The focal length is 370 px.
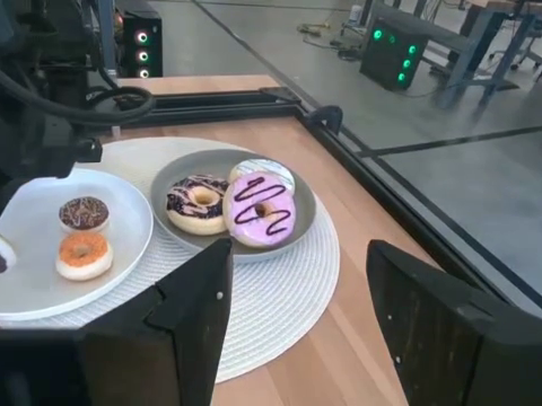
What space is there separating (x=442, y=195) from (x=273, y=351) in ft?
6.762

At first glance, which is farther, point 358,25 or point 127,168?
point 358,25

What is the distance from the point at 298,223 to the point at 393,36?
130.88 inches

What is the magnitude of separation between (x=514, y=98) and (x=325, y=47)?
1950 millimetres

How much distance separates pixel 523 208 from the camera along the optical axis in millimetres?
2136

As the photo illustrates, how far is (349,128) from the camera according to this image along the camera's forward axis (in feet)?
8.607

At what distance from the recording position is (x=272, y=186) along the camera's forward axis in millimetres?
402

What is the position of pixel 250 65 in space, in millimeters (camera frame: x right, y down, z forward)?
(-184, -1194, 3182)

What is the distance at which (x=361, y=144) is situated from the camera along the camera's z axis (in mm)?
2453

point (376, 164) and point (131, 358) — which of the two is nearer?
point (131, 358)

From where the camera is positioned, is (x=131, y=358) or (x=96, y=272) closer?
(x=131, y=358)

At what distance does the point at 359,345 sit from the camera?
0.334 meters

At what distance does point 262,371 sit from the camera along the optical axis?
0.302 metres

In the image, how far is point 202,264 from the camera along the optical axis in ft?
0.286

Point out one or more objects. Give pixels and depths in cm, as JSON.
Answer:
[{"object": "dark-and-white donut", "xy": [198, 202], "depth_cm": 40.4}, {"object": "grey plate", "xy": [299, 230], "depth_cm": 41.3}, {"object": "pink donut", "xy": [261, 214], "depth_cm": 38.3}, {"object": "round white mat", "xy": [278, 294], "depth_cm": 36.3}]

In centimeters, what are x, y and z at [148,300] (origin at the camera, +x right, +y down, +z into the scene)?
(-2.3, 1.8, 6.9)

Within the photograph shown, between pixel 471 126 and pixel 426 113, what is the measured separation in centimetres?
36.1

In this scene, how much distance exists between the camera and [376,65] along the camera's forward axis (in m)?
3.393
